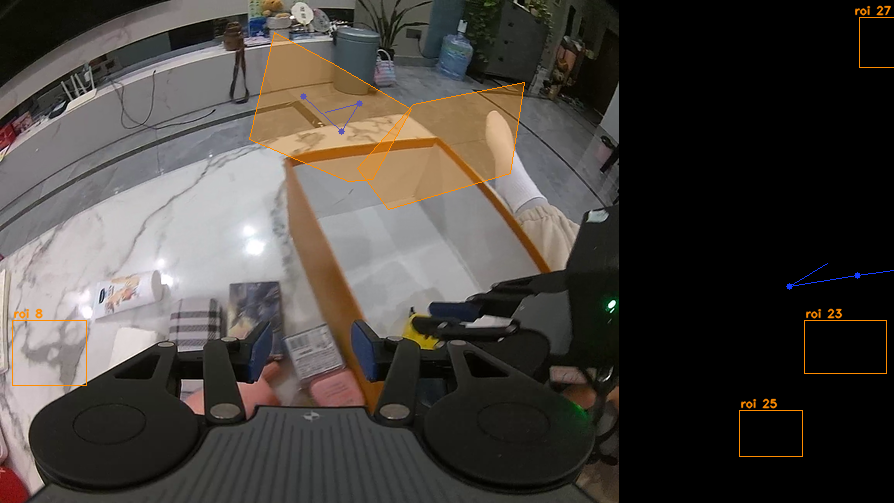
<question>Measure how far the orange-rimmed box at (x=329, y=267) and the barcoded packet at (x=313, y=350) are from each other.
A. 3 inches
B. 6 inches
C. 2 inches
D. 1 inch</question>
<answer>A</answer>
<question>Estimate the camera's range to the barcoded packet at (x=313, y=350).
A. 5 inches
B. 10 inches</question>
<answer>B</answer>
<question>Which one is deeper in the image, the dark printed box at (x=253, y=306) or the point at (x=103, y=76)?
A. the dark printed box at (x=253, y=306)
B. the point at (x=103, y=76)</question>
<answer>B</answer>
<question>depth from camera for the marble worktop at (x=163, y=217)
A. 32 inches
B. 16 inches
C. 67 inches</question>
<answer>B</answer>
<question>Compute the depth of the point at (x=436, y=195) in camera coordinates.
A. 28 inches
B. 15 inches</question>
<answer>B</answer>
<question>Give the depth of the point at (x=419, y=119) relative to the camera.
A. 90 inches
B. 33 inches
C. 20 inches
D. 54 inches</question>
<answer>D</answer>
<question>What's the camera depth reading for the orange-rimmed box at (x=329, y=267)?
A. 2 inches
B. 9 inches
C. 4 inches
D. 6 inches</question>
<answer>B</answer>
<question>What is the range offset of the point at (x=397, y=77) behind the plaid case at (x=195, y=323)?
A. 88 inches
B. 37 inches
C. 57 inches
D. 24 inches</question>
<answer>C</answer>
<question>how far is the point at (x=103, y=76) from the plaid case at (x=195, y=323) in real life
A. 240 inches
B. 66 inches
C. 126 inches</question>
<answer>B</answer>
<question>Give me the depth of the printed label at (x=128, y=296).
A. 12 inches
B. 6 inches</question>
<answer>A</answer>
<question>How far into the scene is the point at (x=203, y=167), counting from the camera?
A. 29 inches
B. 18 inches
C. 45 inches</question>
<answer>B</answer>
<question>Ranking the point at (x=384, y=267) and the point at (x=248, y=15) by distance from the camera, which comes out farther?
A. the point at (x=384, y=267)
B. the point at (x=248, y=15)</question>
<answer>B</answer>
